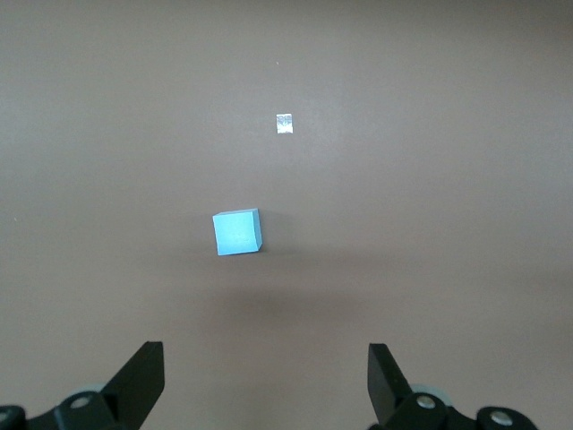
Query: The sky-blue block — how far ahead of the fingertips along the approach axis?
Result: 13.9 inches
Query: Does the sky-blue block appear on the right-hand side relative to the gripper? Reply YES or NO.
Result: NO
